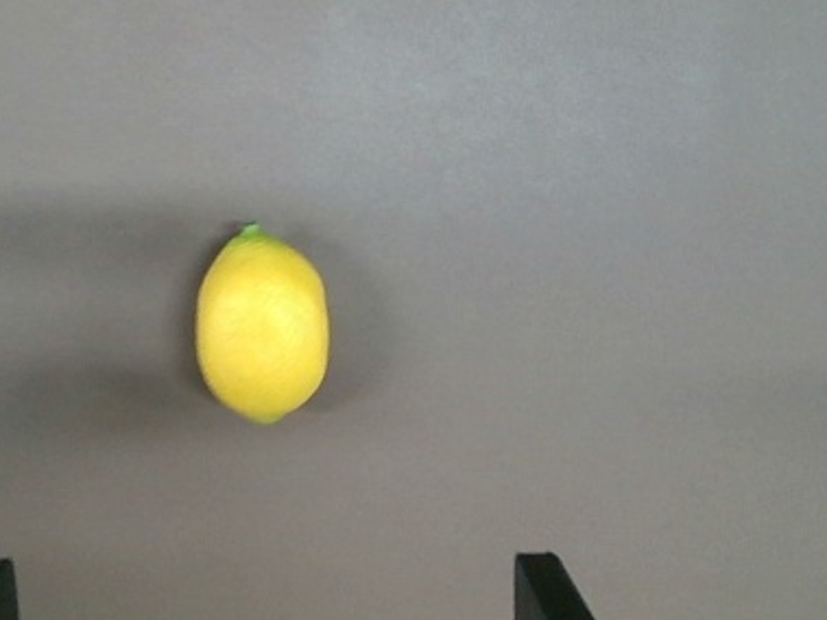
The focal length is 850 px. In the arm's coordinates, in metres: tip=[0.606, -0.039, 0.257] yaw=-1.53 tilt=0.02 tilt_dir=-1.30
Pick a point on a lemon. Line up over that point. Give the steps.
Lemon: at (262, 311)
Where the gripper would land: (287, 342)
Offset right in the image ≈ -0.010 m
Offset up in the image ≈ 0.013 m
Image right, in the arm's axes = (cos(yaw), sin(yaw)) = (cos(-1.53), sin(-1.53)) = (0.041, -0.999)
Image up, in the arm's axes = (-sin(yaw), cos(yaw)) = (0.999, 0.041)
Move = offset right × image right + offset up × image up = -0.010 × (0.041, -0.999) + 0.013 × (0.999, 0.041) = (0.013, 0.011) m
Goal = tip + move = (0.606, -0.039) + (0.013, 0.011) = (0.619, -0.028) m
Length of the move = √(0.013² + 0.011²) = 0.017 m
Lined up before moving (within 0.02 m)? 0.017 < 0.02, so yes
